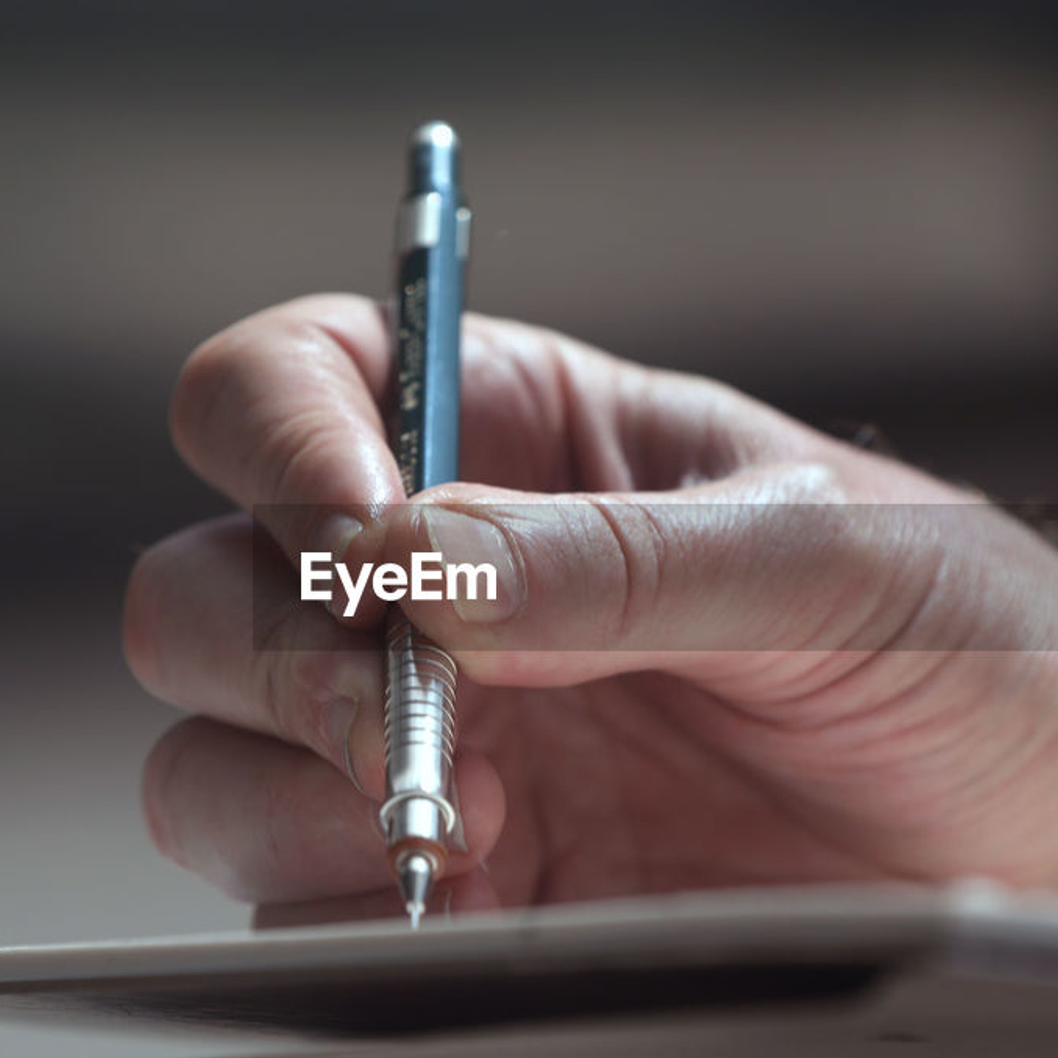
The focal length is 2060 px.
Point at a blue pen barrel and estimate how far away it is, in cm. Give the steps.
Location: (429, 311)
Edge pixels: (425, 487), (437, 124)
Size in the image = sqrt((437 - 425)^2 + (487 - 124)^2) = 363 px
Actual size ≈ 6.4 cm
Distance = focal length * actual size / size in the image = 2060 * 6.4 / 363 = 36.3 cm
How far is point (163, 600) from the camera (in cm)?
36.5
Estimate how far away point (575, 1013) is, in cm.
21.3
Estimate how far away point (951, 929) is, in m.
0.189
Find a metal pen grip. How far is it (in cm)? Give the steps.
Location: (418, 742)
Edge pixels: (411, 623), (425, 838)
Size in the image = sqrt((425 - 411)^2 + (838 - 623)^2) = 215 px
Actual size ≈ 3.1 cm
Distance = focal length * actual size / size in the image = 2060 * 3.1 / 215 = 29.7 cm
